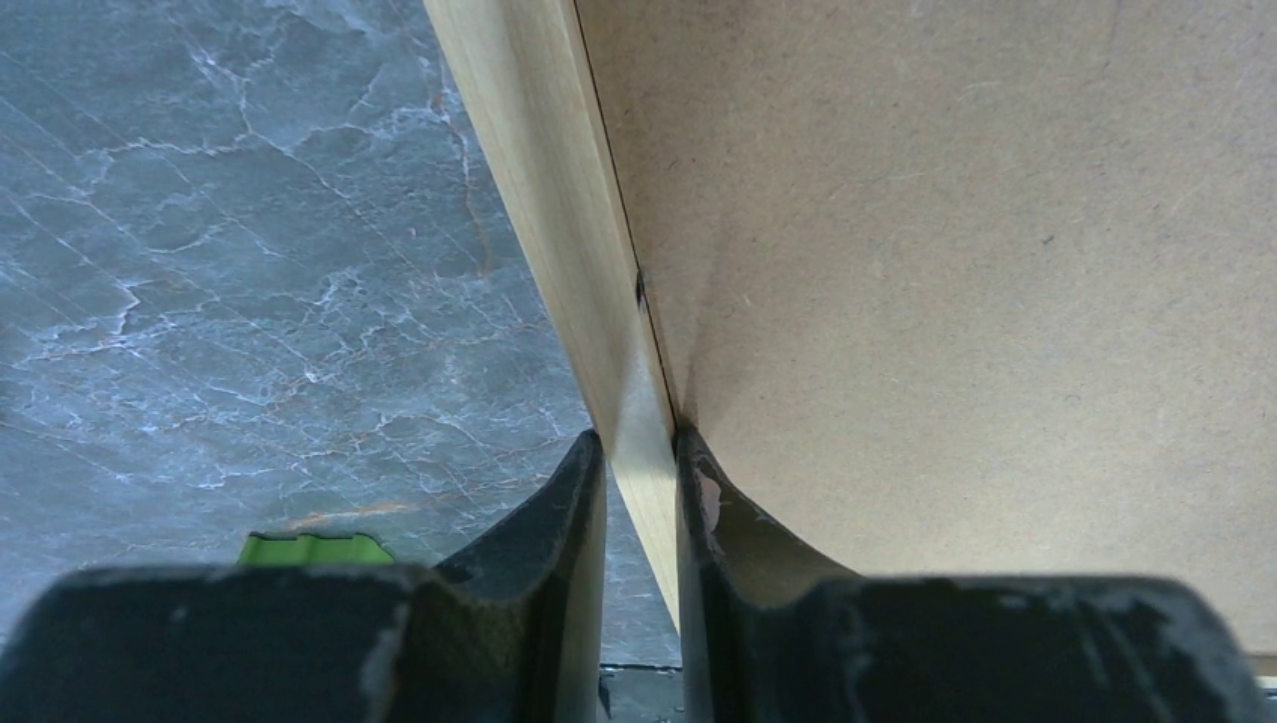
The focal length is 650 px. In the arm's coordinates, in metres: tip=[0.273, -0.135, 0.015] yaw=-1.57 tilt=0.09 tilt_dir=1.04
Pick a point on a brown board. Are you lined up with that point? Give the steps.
Brown board: pixel (946, 187)
Going straight down, the gripper lands at: (640, 444)
Offset right in the image ≈ 0.048 m
Offset up in the image ≈ 0.066 m
Image right, in the arm's axes = (cos(yaw), sin(yaw)) = (cos(-1.57), sin(-1.57)) = (0.001, -1.000)
Image up, in the arm's axes = (-sin(yaw), cos(yaw)) = (1.000, 0.001)
Move = offset right × image right + offset up × image up = 0.048 × (0.001, -1.000) + 0.066 × (1.000, 0.001) = (0.066, -0.048) m
Target = tip + move = (0.273, -0.135) + (0.066, -0.048) = (0.339, -0.183) m
Distance to move = √(0.066² + (-0.048)²) = 0.082 m
Lined up (within 0.02 m)? 0.082 ≥ 0.02, so no
